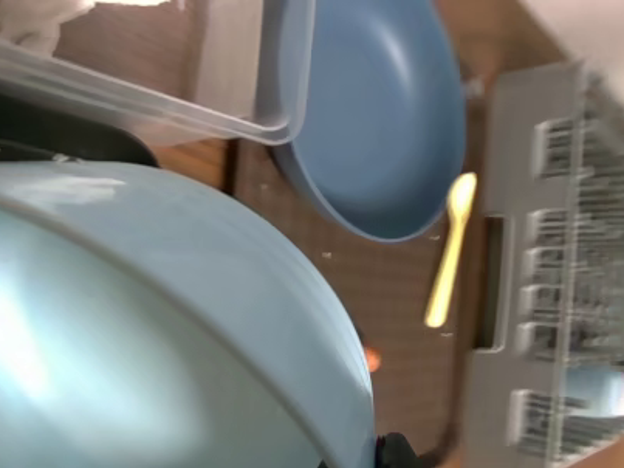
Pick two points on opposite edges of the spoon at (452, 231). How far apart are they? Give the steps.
Physical span ≈ 15.9 cm
Edges: (432, 326), (465, 174)
Span in the image = √((465 - 432)² + (326 - 174)²) = 156 px
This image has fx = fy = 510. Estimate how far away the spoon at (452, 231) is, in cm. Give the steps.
Distance = focal length · physical span / span in the image = 510 · 15.9 / 156 = 52.0 cm
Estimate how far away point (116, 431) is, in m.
0.134
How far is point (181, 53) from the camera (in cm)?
29.7
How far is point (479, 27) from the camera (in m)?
0.549
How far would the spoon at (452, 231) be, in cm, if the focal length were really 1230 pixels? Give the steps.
Distance = focal length · physical span / span in the image = 1230 · 15.9 / 156 = 125.4 cm
